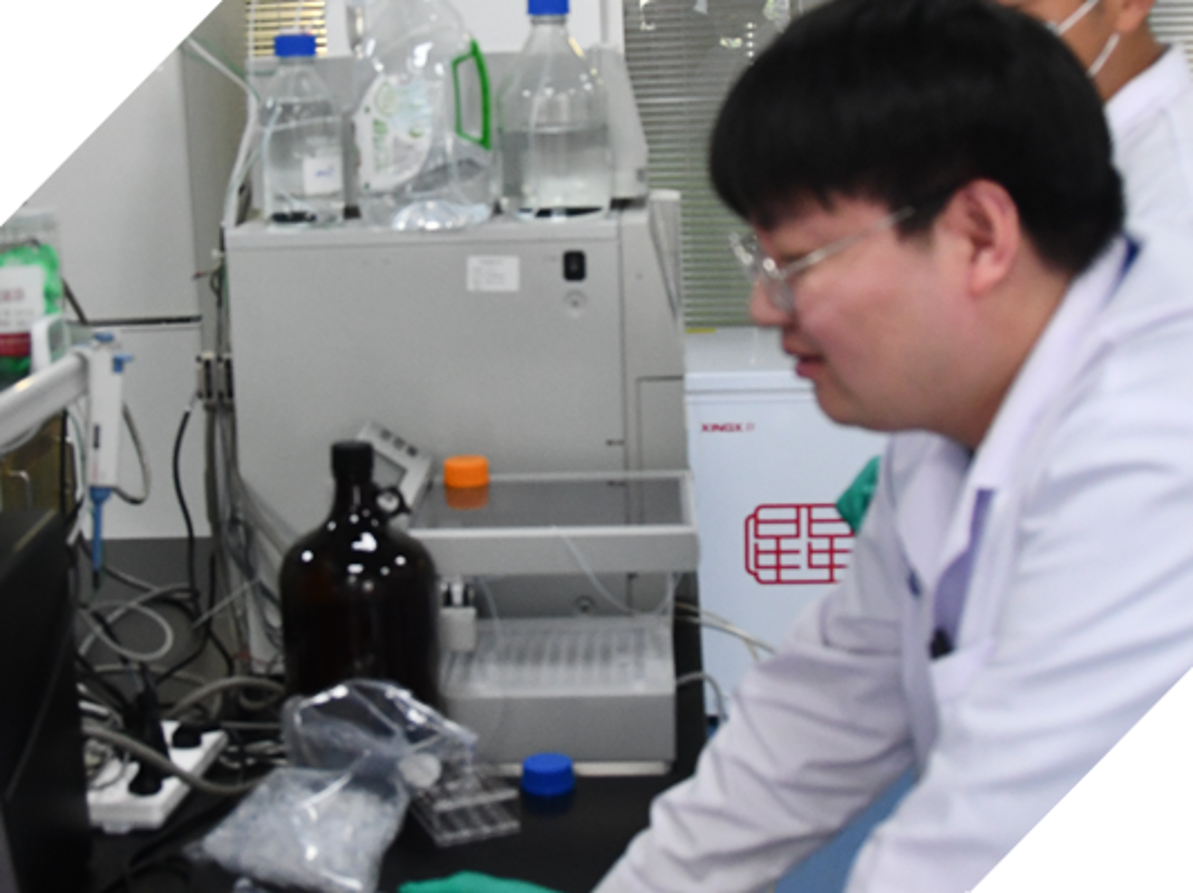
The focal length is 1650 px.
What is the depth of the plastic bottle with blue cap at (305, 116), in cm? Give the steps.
Endpoints: (299, 33), (299, 222)
Actual size ≈ 19.8 cm
Apparent size = 222 − 33 = 189 px
Distance from the camera = focal length × actual size / apparent size = 1650 × 19.8 / 189 = 172.9 cm
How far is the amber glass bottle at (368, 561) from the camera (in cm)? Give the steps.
Endpoints: (355, 440), (360, 679)
Actual size ≈ 19.0 cm
Apparent size = √((360 − 355)² + (679 − 440)²) = 239 px
Distance from the camera = focal length × actual size / apparent size = 1650 × 19.0 / 239 = 131.2 cm
